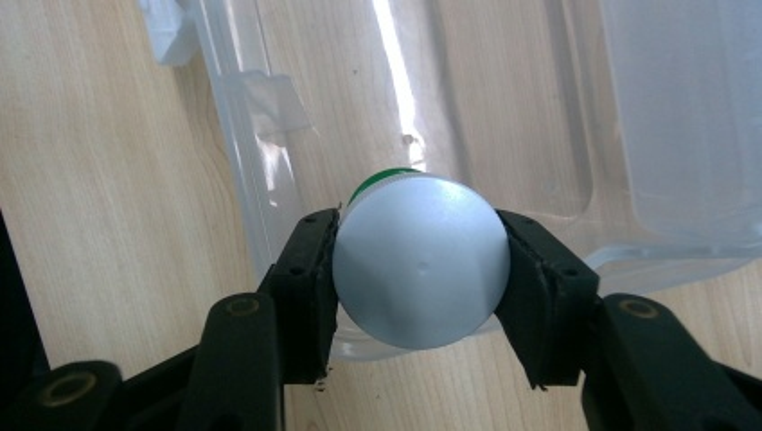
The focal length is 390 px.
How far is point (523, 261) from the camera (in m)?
0.082
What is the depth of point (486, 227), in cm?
8.7
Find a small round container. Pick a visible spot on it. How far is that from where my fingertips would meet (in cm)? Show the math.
Where the fingertips would meet: at (411, 238), depth ≈ 11.2 cm
Small round container: at (419, 272), depth ≈ 8.6 cm
Ahead = object depth - fingertip depth = 8.6 - 11.2 = -2.6 cm
Right of the fingertips ≈ 0.0 cm
Down from the fingertips ≈ 0.6 cm
Straight-line distance = sqrt(ahead^2 + right^2 + down^2) = sqrt((-2.6)^2 + 0.0^2 + 0.6^2) = 2.7 cm
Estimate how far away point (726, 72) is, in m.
0.242
